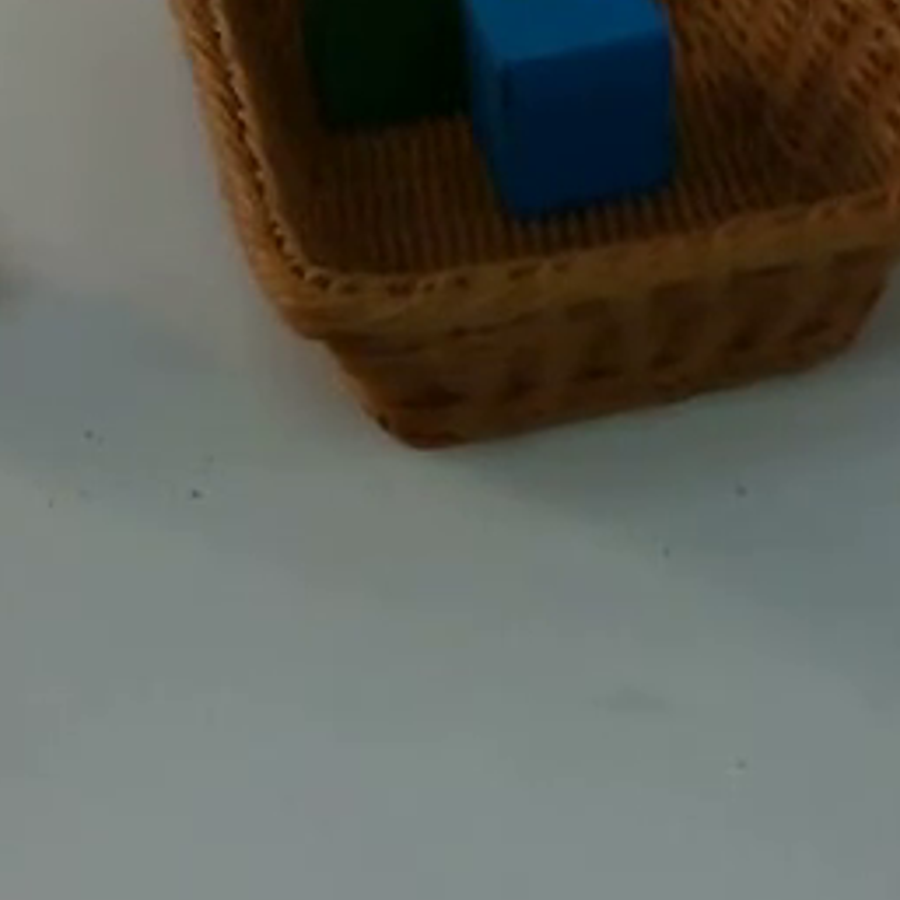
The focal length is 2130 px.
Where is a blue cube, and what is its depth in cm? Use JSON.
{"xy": [569, 61], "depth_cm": 59.0}
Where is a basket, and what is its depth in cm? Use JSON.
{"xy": [835, 134], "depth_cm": 61.2}
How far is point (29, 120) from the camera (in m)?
0.692
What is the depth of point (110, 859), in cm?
49.3
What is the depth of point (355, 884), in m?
0.485
